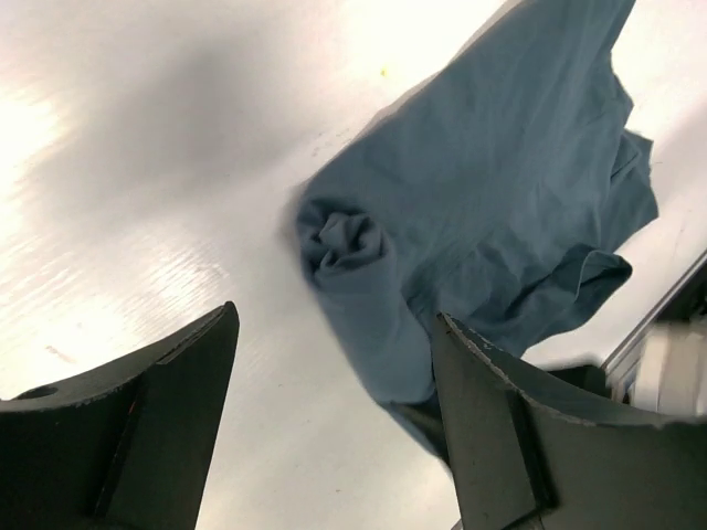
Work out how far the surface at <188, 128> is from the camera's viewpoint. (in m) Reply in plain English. The camera sees the surface at <188, 128> at a depth of 0.202 meters.
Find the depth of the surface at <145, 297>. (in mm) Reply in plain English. The z-distance from the camera to the surface at <145, 297> is 215 millimeters.
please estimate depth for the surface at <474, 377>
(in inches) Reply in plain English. The surface at <474, 377> appears at a camera distance of 3.8 inches.
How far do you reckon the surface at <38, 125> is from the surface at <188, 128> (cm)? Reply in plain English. Straight-line distance, the surface at <38, 125> to the surface at <188, 128>: 5.8 centimeters.
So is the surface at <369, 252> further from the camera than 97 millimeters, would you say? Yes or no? Yes.
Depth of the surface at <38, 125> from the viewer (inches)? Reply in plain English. The camera is separated from the surface at <38, 125> by 6.8 inches.
